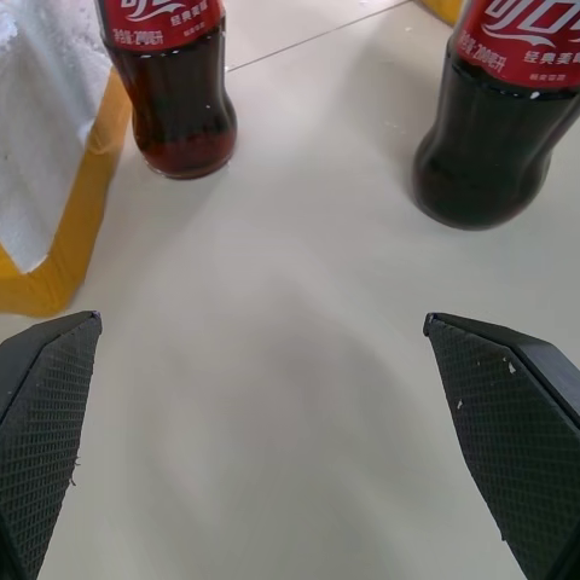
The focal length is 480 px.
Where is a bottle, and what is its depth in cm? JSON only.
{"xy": [525, 69], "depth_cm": 15.4}
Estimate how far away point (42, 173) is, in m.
0.20
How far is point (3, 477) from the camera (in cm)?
6.0
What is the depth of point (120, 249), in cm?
24.2
